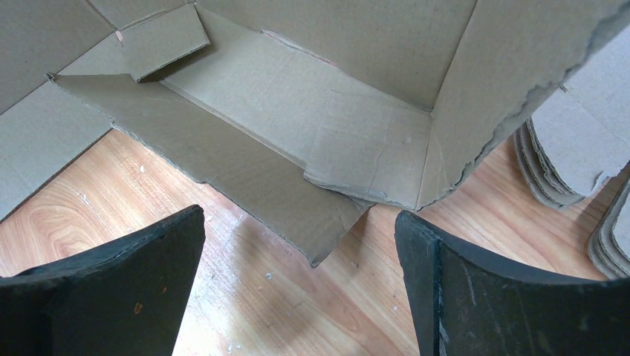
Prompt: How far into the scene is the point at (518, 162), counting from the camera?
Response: around 16.5cm

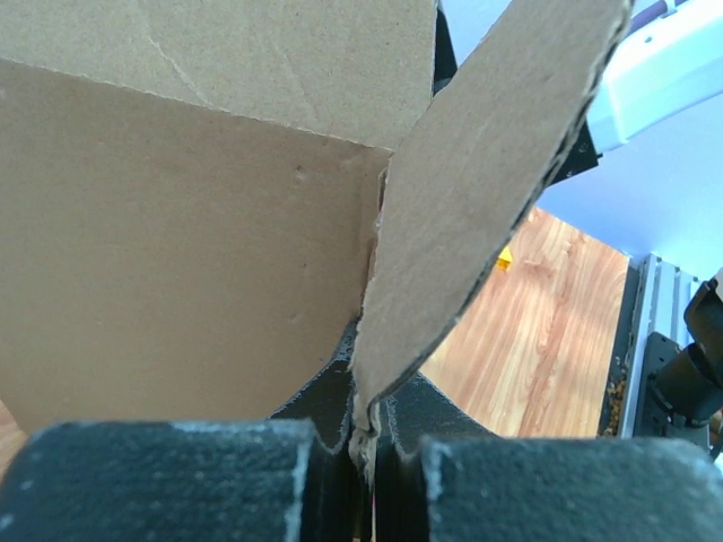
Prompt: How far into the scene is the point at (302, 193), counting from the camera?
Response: around 11.7cm

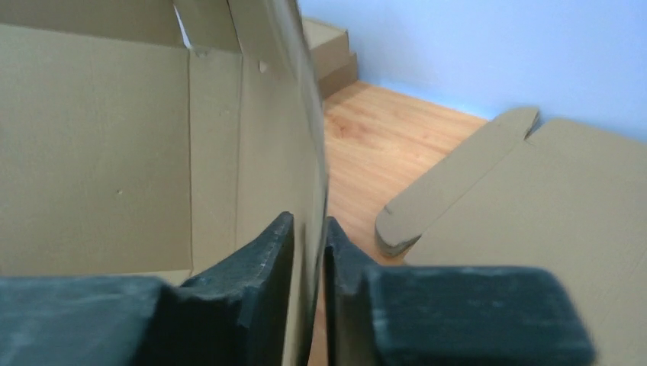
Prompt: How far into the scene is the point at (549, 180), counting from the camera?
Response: around 43.7cm

